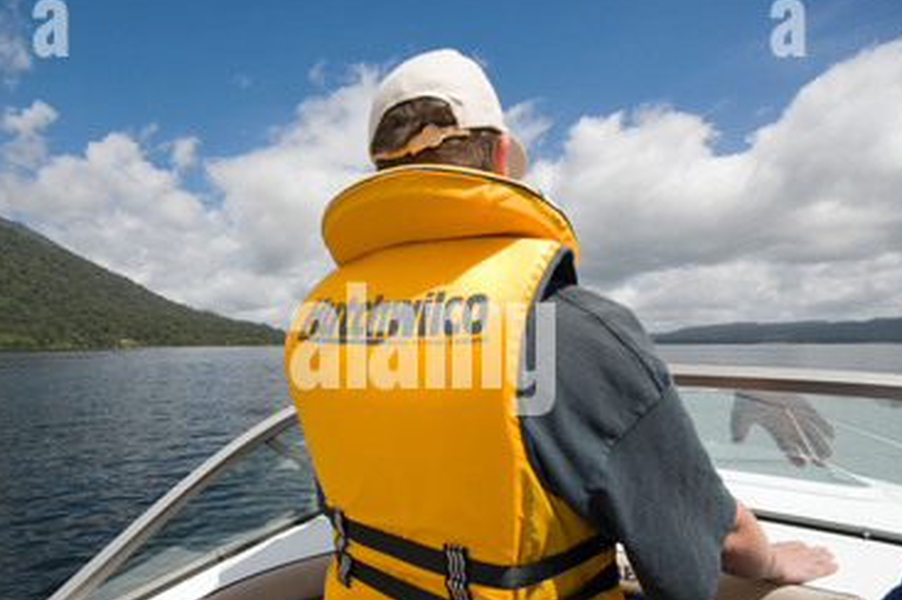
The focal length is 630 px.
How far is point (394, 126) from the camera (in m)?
0.901
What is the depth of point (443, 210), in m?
0.815
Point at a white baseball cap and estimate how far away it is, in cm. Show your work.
Pixel: (451, 92)
Edges: (389, 75), (524, 151)
Apparent size = √((524 - 389)² + (151 - 75)²) = 155 px
Actual size ≈ 21.5 cm
Depth = focal length · actual size / apparent size = 630 · 21.5 / 155 = 87.4 cm
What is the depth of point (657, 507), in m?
0.699
